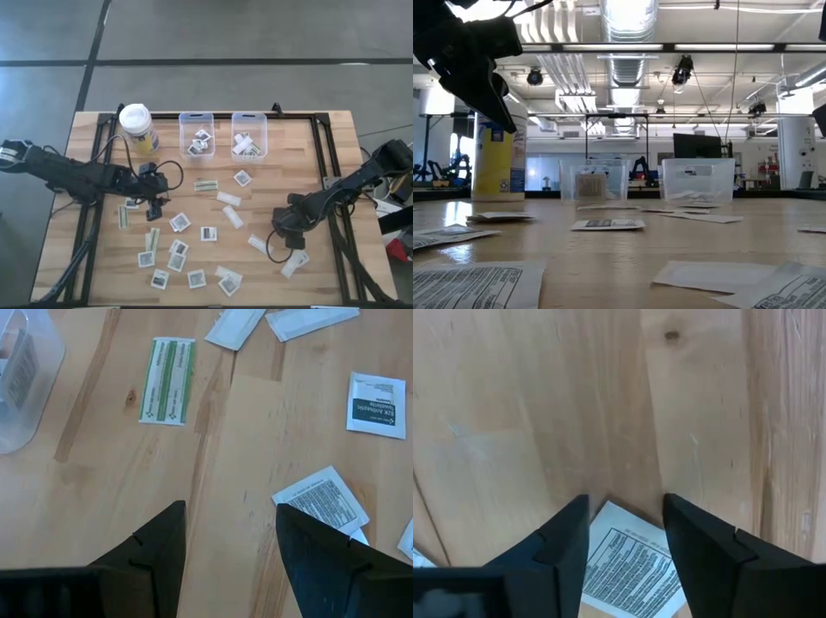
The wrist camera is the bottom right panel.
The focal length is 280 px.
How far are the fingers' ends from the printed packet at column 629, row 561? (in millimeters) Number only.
22
